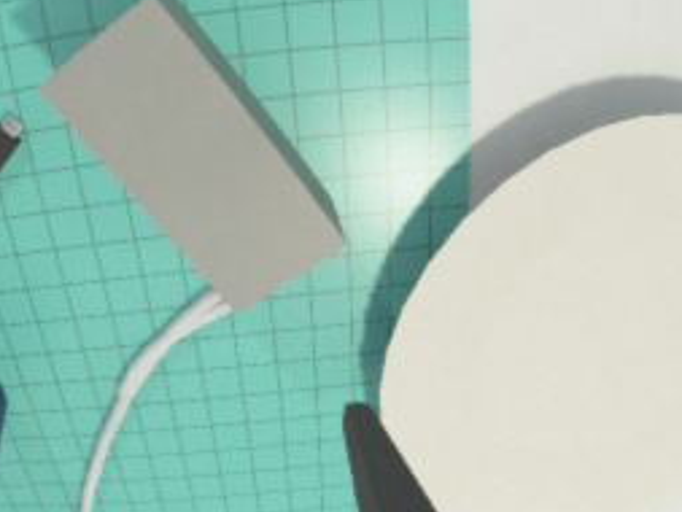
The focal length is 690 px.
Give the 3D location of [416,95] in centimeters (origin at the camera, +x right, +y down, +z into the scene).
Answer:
(3.2, -6.6, 27.7)

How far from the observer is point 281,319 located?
0.32m

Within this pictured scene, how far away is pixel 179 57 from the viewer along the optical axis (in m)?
0.21

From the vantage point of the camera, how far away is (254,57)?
261mm

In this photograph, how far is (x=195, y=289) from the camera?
30.5 cm

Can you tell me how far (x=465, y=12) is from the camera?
26.3cm

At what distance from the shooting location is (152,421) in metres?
0.34

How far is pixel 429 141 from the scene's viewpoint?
28.8 centimetres

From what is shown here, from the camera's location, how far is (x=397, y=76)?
0.27 m

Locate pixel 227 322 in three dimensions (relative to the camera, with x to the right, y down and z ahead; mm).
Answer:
(-53, 31, 316)
